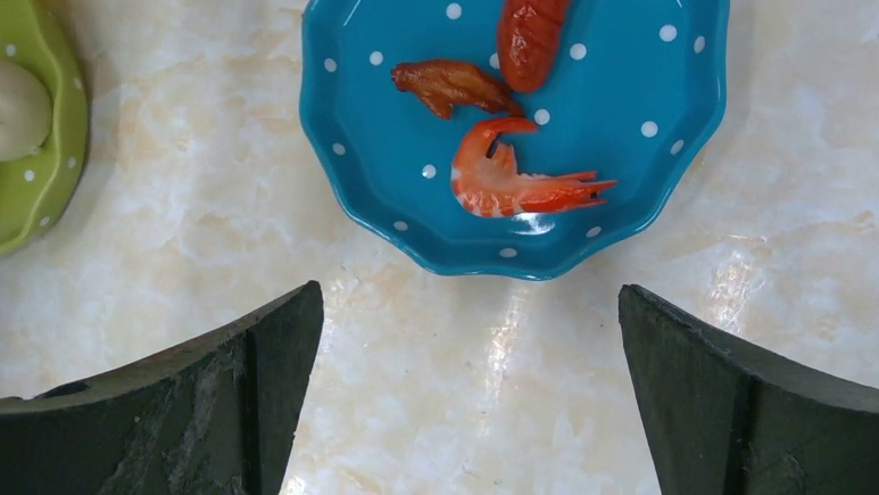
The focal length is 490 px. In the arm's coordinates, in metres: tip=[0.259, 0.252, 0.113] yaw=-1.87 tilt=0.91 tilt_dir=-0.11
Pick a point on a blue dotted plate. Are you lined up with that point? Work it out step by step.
Blue dotted plate: pixel (628, 105)
Going straight down, the gripper lands at: (511, 274)
Gap right in the image ≈ 0.052 m
Gap up in the image ≈ 0.077 m
Image right, in the arm's axes = (cos(yaw), sin(yaw)) = (cos(-1.87), sin(-1.87)) = (-0.295, -0.956)
Image up, in the arm's axes = (-sin(yaw), cos(yaw)) = (0.956, -0.295)
Move = gap right × image right + gap up × image up = 0.052 × (-0.295, -0.956) + 0.077 × (0.956, -0.295) = (0.058, -0.072) m
Target = tip + move = (0.259, 0.252) + (0.058, -0.072) = (0.317, 0.180) m
Length of the move = √(0.058² + (-0.072)²) = 0.092 m
Lined up (within 0.02 m)? 0.092 ≥ 0.02, so no
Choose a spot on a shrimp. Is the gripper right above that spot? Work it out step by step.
Shrimp: pixel (497, 192)
Going straight down, the gripper lands at: (511, 274)
Gap right in the image ≈ -0.006 m
Gap up in the image ≈ 0.038 m
Image right, in the arm's axes = (cos(yaw), sin(yaw)) = (cos(-1.87), sin(-1.87)) = (-0.295, -0.956)
Image up, in the arm's axes = (-sin(yaw), cos(yaw)) = (0.956, -0.295)
Move = gap right × image right + gap up × image up = -0.006 × (-0.295, -0.956) + 0.038 × (0.956, -0.295) = (0.038, -0.005) m
Target = tip + move = (0.259, 0.252) + (0.038, -0.005) = (0.297, 0.247) m
Length of the move = √(0.038² + (-0.005)²) = 0.038 m
Lined up (within 0.02 m)? 0.038 ≥ 0.02, so no
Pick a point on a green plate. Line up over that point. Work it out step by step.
Green plate: pixel (38, 176)
Going straight down, the gripper lands at: (511, 274)
Gap right in the image ≈ -0.298 m
Gap up in the image ≈ 0.053 m
Image right, in the arm's axes = (cos(yaw), sin(yaw)) = (cos(-1.87), sin(-1.87)) = (-0.295, -0.956)
Image up, in the arm's axes = (-sin(yaw), cos(yaw)) = (0.956, -0.295)
Move = gap right × image right + gap up × image up = -0.298 × (-0.295, -0.956) + 0.053 × (0.956, -0.295) = (0.139, 0.269) m
Target = tip + move = (0.259, 0.252) + (0.139, 0.269) = (0.398, 0.521) m
Length of the move = √(0.139² + 0.269²) = 0.303 m
Lined up before the move (within 0.02 m)? 0.303 ≥ 0.02, so no
